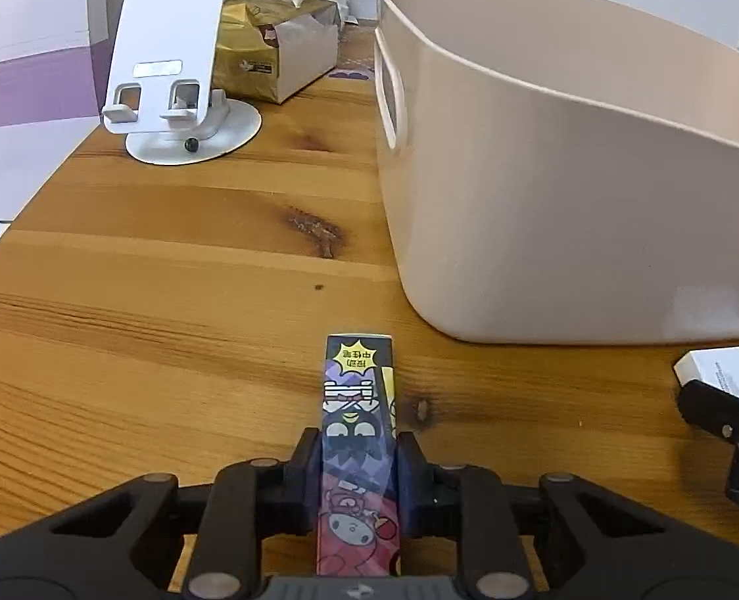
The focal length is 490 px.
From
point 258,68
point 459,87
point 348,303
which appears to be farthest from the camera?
point 258,68

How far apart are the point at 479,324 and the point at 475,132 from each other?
78 mm

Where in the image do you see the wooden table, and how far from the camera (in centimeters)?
[129,318], 19.8 centimeters

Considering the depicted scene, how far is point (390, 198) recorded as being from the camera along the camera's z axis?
0.22 meters

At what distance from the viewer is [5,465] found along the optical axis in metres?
0.14

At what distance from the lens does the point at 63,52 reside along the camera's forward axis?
43.5cm

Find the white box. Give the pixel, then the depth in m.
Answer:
[724,374], 0.179 m

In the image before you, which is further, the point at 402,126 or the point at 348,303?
the point at 348,303

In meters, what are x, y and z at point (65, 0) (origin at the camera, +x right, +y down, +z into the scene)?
(-0.337, -0.344, 0.396)

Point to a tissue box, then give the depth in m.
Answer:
(274, 55), 0.306 m

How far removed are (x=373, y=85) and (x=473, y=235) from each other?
0.889 feet

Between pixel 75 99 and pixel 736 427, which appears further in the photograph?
pixel 75 99

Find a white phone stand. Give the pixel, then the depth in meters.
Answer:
(175, 62), 0.237 meters

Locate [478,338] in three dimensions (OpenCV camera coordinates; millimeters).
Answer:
(43, 15, 188)

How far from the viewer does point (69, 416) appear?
164mm

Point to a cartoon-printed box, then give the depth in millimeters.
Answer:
(357, 443), 135 millimeters

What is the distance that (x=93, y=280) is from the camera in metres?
0.21

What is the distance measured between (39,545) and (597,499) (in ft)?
0.33

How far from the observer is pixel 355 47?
43.1 centimetres

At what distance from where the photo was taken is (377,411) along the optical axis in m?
0.14

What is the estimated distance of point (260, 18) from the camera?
0.30 m

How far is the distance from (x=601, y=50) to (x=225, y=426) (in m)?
0.31
